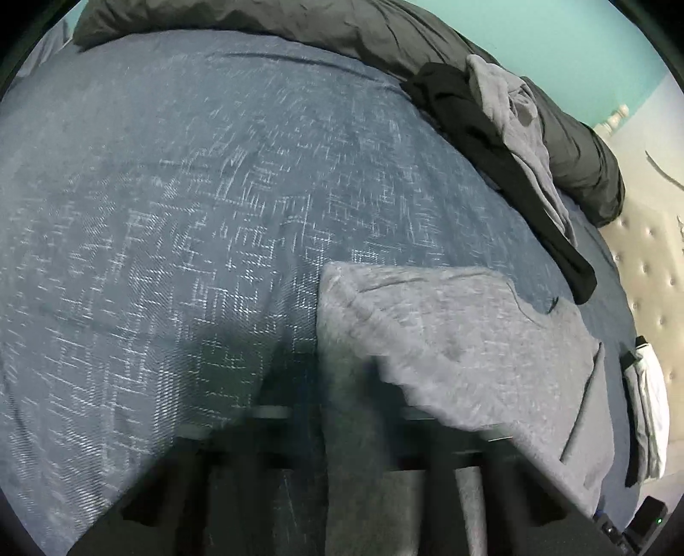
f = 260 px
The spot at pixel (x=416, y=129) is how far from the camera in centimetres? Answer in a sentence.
I'd estimate 30.5 cm.
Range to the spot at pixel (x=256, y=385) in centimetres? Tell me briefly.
Roughly 10.8 cm from the viewpoint.
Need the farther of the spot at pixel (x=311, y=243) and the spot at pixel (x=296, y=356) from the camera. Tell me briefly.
Farther: the spot at pixel (x=311, y=243)
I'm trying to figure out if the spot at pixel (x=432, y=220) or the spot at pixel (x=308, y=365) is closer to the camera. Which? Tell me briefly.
Should be the spot at pixel (x=308, y=365).
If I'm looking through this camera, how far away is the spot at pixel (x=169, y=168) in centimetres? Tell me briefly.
About 13.3 cm.
